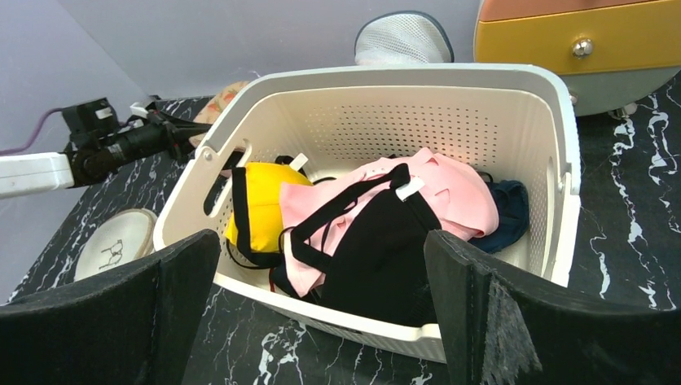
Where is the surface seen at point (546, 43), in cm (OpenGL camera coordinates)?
(24.0, 17.3, -40.8)

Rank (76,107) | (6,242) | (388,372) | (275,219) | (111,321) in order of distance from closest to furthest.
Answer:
(111,321)
(388,372)
(275,219)
(76,107)
(6,242)

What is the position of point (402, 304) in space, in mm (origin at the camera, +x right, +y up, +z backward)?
(52, -95, -300)

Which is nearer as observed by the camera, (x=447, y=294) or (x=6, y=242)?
(x=447, y=294)

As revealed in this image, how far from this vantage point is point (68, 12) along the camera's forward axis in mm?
769

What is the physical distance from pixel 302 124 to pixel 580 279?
0.390 meters

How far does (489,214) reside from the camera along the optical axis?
1.243 ft

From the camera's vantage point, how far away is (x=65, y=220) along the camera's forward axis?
74.3 centimetres

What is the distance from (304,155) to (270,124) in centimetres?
7.7

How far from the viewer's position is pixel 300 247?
36.9 cm

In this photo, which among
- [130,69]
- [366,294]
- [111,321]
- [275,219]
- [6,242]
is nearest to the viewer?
[111,321]

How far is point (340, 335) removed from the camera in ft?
1.344

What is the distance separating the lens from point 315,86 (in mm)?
441

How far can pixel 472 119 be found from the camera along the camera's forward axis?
39.8 cm

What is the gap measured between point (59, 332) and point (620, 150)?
58.3cm

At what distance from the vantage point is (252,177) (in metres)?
0.460

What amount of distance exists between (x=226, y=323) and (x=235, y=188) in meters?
0.194

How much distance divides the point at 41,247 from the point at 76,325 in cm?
86.9

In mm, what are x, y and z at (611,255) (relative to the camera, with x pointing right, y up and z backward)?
(305, -71, -393)

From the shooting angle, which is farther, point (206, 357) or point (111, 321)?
point (206, 357)

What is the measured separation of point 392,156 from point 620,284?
0.983ft

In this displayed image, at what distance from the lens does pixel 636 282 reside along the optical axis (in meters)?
0.372

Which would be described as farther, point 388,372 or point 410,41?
point 410,41
